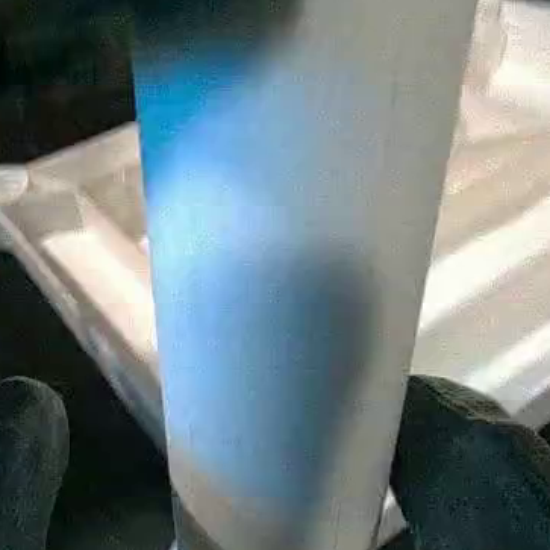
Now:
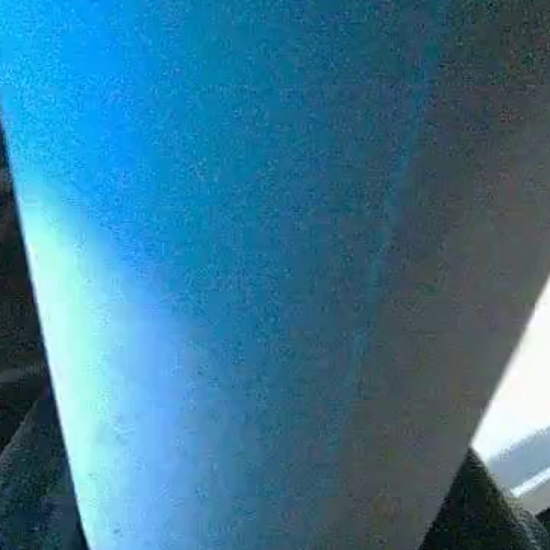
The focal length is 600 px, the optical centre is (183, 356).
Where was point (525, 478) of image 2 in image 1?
hidden
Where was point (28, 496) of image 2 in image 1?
on the gripper
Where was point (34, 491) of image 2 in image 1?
on the gripper
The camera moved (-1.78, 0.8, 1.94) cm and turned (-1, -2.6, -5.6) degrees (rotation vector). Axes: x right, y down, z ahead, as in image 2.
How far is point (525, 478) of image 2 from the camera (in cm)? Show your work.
In image 1: hidden, so can't triangulate
Depth by eye ≈ 21.1 cm
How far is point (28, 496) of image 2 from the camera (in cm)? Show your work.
In image 1: it moves with the camera, so can't triangulate
Depth by eye ≈ 6.9 cm
